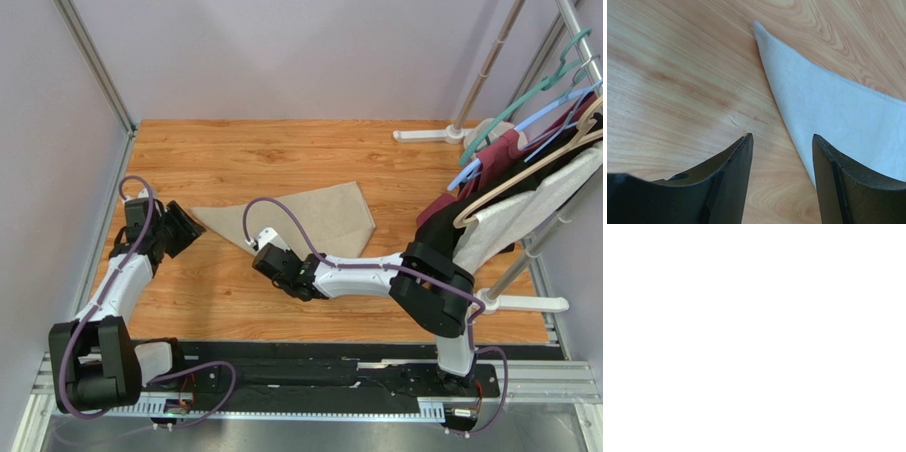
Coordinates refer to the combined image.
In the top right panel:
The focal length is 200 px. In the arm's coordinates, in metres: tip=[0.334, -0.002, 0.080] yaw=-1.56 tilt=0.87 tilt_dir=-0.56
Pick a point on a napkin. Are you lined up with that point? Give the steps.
Napkin: pixel (848, 112)
Going straight down, the gripper lands at: (744, 121)
Error right in the image ≈ 0.159 m
Error up in the image ≈ -0.005 m (measured in the arm's xy plane; from this camera angle, the point appears above the landing spot)
Image right, in the arm's axes = (cos(yaw), sin(yaw)) = (cos(-1.56), sin(-1.56)) = (0.011, -1.000)
Image up, in the arm's axes = (-sin(yaw), cos(yaw)) = (1.000, 0.011)
Move = error right * image right + error up * image up = 0.159 * (0.011, -1.000) + (-0.005) * (1.000, 0.011) = (-0.003, -0.159) m
Goal = tip + move = (0.334, -0.002) + (-0.003, -0.159) = (0.331, -0.161) m
Length of the move = sqrt((-0.003)^2 + (-0.159)^2) = 0.159 m
Lined up (within 0.02 m)? 0.159 >= 0.02, so no
